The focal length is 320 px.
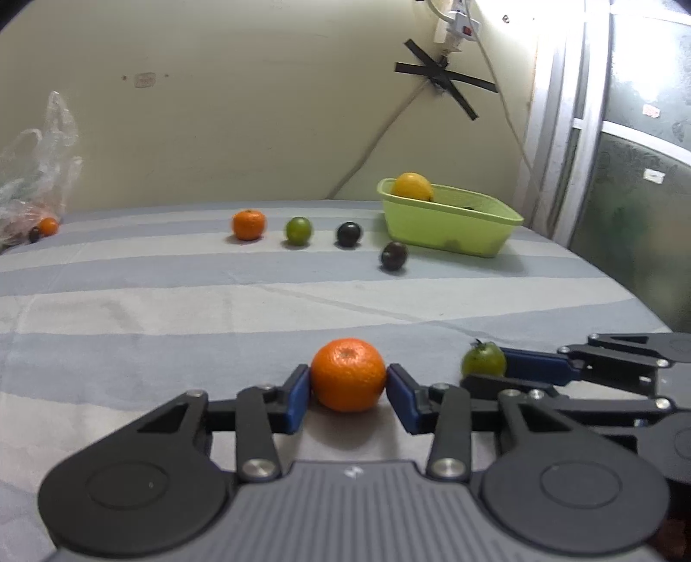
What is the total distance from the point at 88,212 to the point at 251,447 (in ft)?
1.882

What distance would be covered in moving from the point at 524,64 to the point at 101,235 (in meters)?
0.833

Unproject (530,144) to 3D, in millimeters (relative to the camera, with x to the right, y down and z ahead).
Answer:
(391, -337, 574)

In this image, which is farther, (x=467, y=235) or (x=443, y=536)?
(x=467, y=235)

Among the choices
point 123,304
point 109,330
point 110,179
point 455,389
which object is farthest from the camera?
point 110,179

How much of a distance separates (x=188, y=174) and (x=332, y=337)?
42.1cm

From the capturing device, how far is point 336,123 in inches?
18.90

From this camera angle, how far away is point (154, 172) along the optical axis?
0.424m

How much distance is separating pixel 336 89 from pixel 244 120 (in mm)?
158

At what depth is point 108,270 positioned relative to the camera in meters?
0.239

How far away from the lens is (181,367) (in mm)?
162

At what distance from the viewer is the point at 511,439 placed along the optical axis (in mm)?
69

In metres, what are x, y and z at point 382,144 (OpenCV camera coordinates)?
(0.051, -0.269, 0.522)

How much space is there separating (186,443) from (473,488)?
0.065m

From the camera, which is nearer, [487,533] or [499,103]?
[487,533]

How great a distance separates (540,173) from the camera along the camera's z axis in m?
0.595

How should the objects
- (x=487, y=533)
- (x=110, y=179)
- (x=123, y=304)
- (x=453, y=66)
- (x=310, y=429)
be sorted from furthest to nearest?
(x=453, y=66) → (x=110, y=179) → (x=123, y=304) → (x=310, y=429) → (x=487, y=533)

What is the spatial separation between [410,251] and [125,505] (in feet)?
1.085

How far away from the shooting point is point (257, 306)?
222 millimetres

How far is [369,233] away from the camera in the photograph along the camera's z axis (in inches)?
15.00

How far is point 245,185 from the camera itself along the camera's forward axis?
1.613 ft

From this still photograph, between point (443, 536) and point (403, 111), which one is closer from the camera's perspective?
point (443, 536)

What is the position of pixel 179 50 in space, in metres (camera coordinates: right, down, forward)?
(-0.271, -0.381, 0.330)
